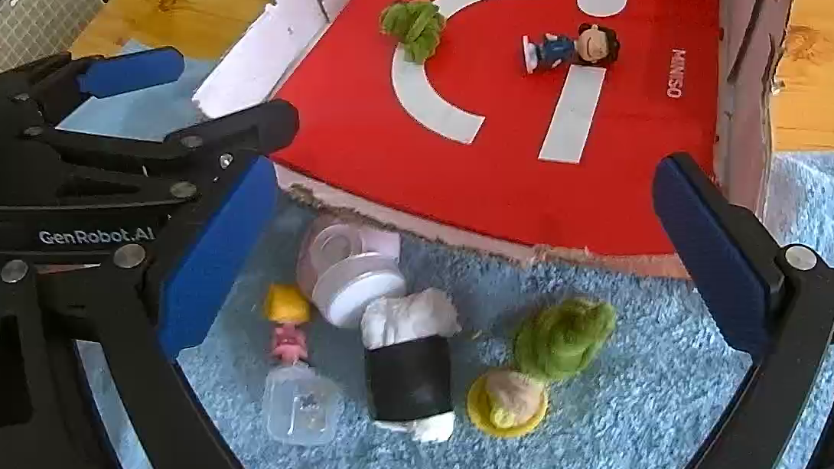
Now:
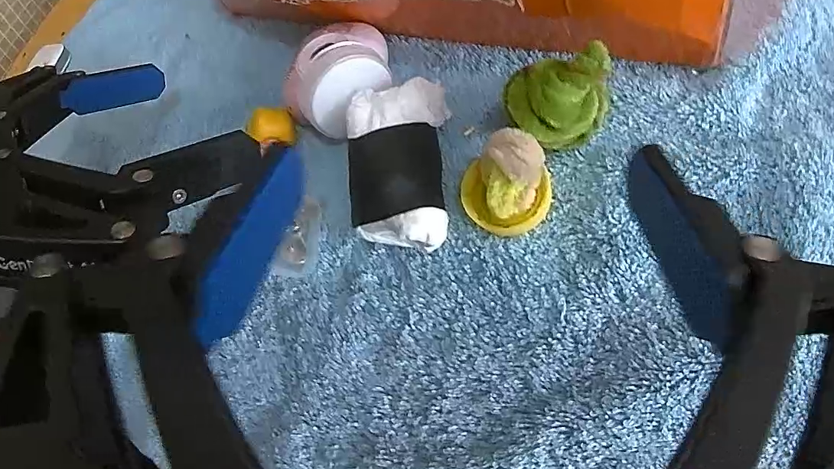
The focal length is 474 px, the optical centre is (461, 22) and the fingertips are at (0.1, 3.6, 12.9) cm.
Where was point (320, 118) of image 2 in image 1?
[335, 317]
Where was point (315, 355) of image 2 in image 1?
out of view
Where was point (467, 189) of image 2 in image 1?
[473, 398]
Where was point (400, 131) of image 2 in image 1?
[413, 346]
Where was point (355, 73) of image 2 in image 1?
[370, 285]
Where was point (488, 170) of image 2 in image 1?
[493, 397]
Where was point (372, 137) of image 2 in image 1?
[386, 350]
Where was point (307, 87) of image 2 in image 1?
[323, 287]
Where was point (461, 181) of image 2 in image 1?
[468, 390]
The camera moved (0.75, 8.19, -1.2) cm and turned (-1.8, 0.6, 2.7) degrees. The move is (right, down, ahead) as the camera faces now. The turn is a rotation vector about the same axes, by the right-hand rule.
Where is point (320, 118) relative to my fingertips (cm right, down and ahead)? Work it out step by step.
Match in image 1: (335, 317)
Lens distortion: too large to triangulate
Estimated depth ≈ 17.7 cm
Right of the camera ≈ -5.5 cm
Down from the camera ≈ 3.8 cm
Offset = (right, down, depth) - fingertips = (-5.5, 3.8, 17.7) - (0.1, 3.6, 12.9) = (-5.6, 0.2, 4.8) cm
Would closing now pinch that exact spot? no
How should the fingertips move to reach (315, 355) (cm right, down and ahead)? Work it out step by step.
Match in image 1: out of view, so can't triangulate
Estimated depth ≈ 13.0 cm
Right of the camera ≈ -5.1 cm
Down from the camera ≈ 11.7 cm
Offset = (right, down, depth) - fingertips = (-5.1, 11.7, 13.0) - (0.1, 3.6, 12.9) = (-5.2, 8.1, 0.1) cm
Would closing now pinch that exact spot? no
